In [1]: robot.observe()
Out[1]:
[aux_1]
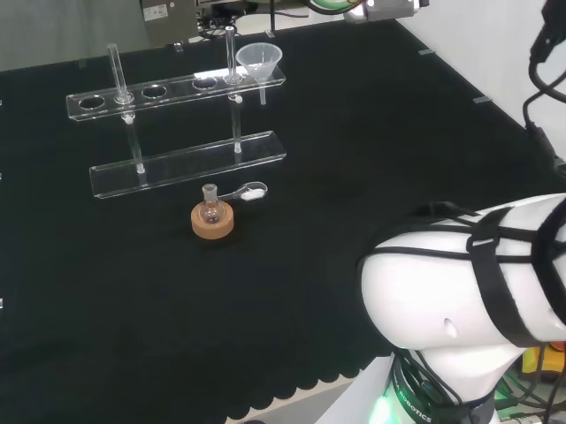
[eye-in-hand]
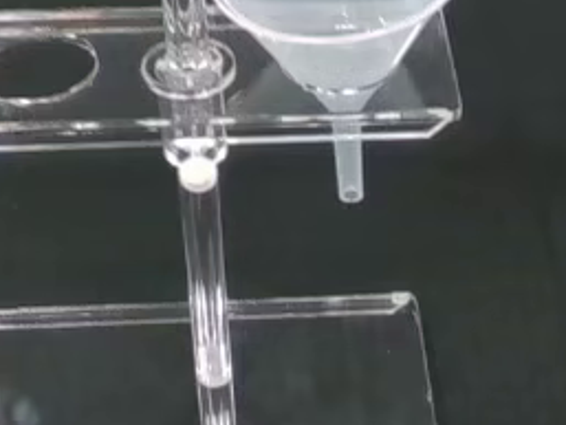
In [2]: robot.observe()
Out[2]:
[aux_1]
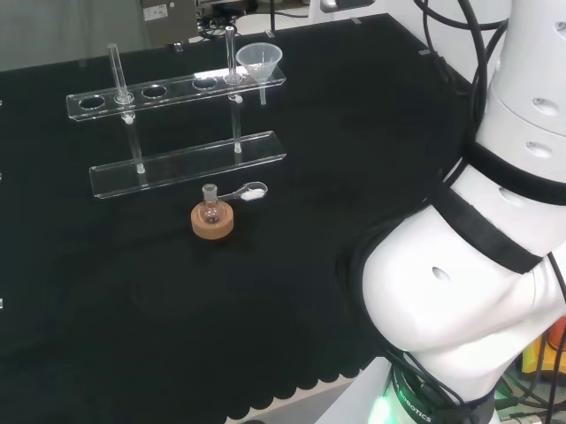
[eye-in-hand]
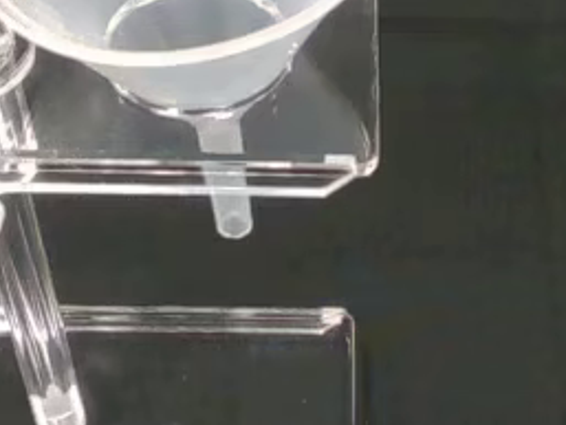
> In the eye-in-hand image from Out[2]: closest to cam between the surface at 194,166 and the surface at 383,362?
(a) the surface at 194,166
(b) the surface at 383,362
a
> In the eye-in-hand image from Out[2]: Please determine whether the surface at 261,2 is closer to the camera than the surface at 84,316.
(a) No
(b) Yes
b
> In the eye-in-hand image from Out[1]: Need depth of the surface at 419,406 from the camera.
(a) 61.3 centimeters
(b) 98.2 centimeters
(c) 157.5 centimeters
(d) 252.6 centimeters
a
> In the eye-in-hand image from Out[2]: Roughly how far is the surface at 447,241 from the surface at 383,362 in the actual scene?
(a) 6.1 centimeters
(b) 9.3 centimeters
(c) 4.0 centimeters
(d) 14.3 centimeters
a
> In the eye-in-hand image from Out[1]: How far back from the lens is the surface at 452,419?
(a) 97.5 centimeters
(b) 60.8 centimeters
b
